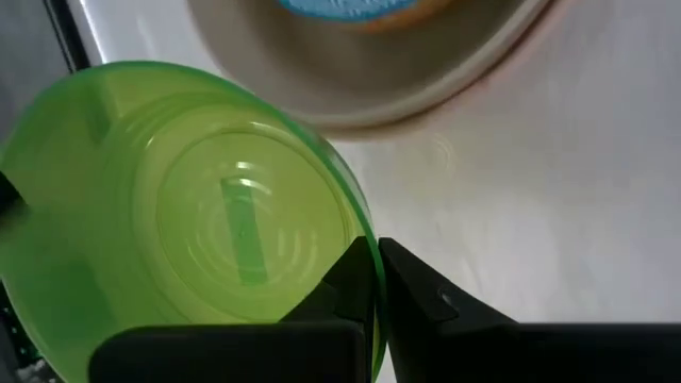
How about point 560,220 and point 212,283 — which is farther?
point 560,220

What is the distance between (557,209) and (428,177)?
75mm

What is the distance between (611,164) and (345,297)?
7.03 inches

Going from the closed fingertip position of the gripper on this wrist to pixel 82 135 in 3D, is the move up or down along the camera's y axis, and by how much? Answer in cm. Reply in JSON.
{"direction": "up", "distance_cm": 4.1}

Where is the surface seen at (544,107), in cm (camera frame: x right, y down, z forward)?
(10.9, -4.8, 18.6)

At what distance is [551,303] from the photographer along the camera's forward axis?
0.663 ft

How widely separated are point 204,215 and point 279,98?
83mm

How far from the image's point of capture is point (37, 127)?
120 millimetres

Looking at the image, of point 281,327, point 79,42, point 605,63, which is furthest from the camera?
point 79,42

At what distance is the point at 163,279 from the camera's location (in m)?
0.146

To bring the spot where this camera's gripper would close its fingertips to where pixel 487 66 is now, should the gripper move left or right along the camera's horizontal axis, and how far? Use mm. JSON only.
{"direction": "right", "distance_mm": 66}

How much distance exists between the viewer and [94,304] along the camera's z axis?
5.44 inches

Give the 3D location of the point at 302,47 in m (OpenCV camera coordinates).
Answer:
(-0.025, -0.092, 0.213)

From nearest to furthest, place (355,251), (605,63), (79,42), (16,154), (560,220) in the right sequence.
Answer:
(355,251) < (16,154) < (605,63) < (560,220) < (79,42)

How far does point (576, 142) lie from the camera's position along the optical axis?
182 millimetres

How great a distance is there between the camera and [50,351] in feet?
0.423

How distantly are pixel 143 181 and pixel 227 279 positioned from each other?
0.051m

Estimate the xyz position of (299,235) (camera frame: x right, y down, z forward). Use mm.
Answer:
(-17, 15, 133)

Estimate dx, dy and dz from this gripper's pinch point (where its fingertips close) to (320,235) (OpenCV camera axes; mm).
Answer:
(-19, -4, 21)

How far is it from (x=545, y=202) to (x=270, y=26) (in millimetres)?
193

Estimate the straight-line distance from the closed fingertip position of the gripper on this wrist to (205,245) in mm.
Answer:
74

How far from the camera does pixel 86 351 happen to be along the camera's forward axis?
0.436 feet

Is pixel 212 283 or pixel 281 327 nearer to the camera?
pixel 281 327

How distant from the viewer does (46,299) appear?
132mm

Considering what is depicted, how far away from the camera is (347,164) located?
25.2 cm

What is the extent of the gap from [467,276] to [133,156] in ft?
0.652
